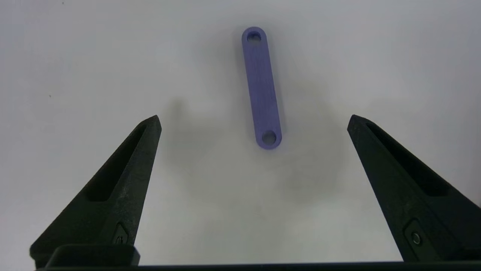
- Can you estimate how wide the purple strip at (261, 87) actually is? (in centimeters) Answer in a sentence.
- Side to side, the width of the purple strip at (261, 87) is about 1.8 cm.
